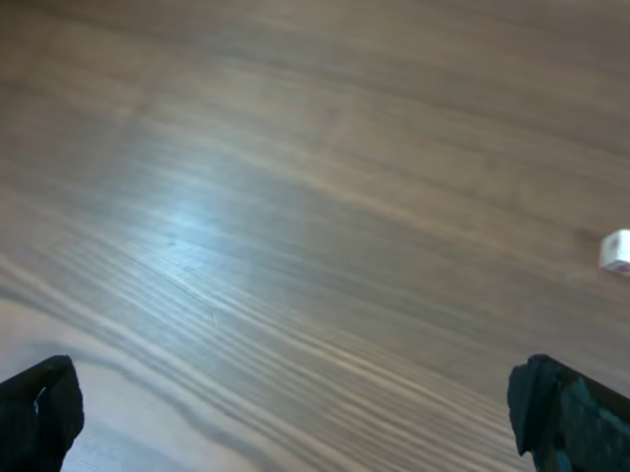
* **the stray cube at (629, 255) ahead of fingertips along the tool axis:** 270 mm
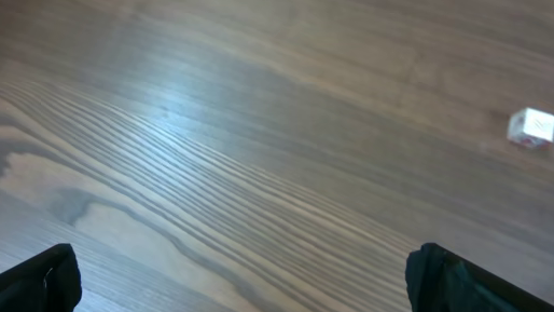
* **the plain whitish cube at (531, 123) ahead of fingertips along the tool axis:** 274 mm
